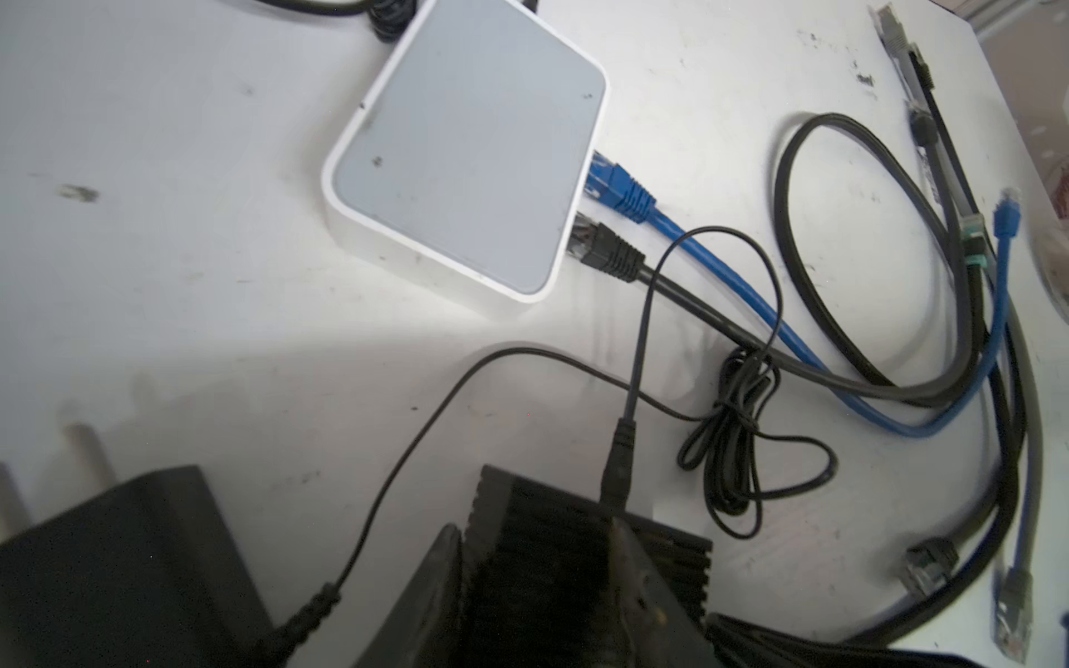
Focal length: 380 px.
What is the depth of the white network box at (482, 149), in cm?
11.2
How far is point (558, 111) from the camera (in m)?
0.133
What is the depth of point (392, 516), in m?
0.104
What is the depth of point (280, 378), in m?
0.101
